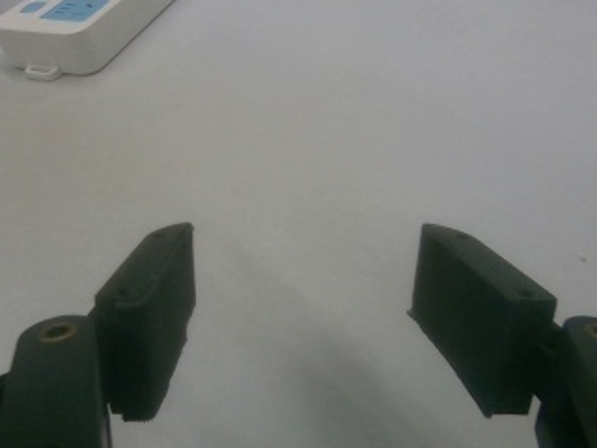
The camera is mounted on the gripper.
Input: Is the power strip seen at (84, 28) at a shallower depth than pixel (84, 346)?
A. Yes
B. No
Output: B. No
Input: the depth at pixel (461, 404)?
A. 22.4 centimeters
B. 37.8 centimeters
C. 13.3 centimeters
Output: C. 13.3 centimeters
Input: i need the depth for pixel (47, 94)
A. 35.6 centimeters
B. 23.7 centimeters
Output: B. 23.7 centimeters
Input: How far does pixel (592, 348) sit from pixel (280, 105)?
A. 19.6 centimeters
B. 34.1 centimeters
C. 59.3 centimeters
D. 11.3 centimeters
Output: A. 19.6 centimeters
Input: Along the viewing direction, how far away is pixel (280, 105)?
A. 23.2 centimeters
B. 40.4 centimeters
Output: A. 23.2 centimeters
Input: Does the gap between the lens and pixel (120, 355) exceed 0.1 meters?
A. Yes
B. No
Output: B. No
